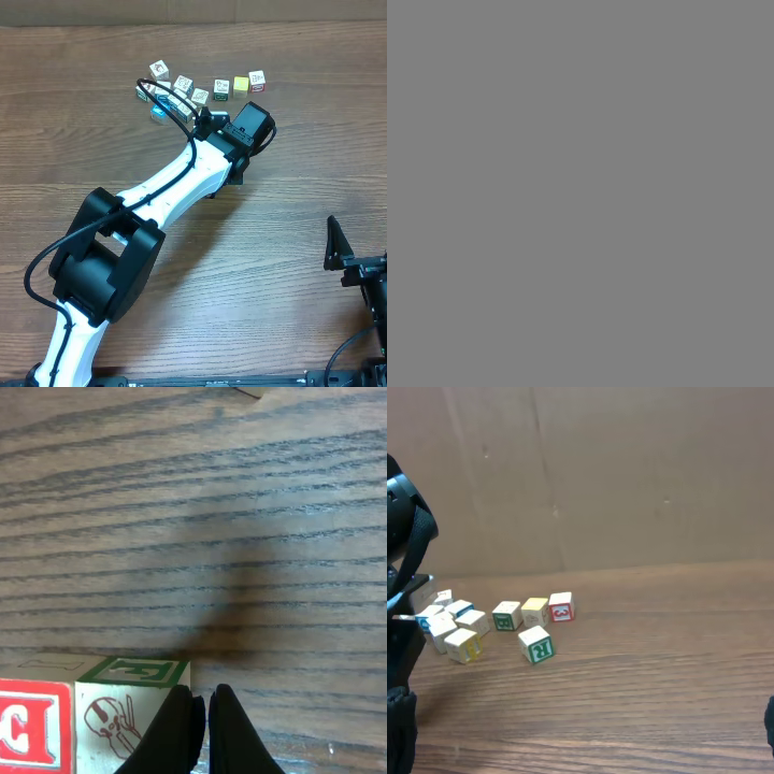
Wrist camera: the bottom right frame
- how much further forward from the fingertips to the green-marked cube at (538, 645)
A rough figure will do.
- About 27 cm.
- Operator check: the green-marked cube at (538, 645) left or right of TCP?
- Left.
